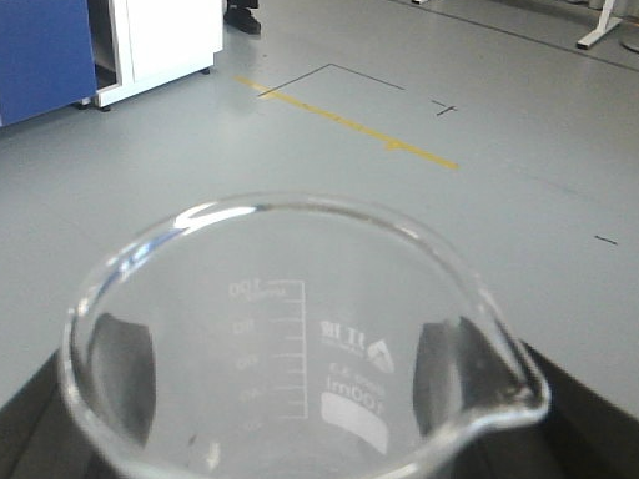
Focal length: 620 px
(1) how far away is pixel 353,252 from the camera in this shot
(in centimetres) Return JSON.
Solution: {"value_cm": 12.8}
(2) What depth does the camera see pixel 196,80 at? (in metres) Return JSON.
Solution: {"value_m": 2.731}
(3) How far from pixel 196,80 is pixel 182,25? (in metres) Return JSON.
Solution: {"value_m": 0.273}
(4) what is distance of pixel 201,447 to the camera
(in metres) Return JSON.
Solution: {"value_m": 0.139}
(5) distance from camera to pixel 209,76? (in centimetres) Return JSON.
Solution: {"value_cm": 276.6}
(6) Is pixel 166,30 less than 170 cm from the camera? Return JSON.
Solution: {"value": false}
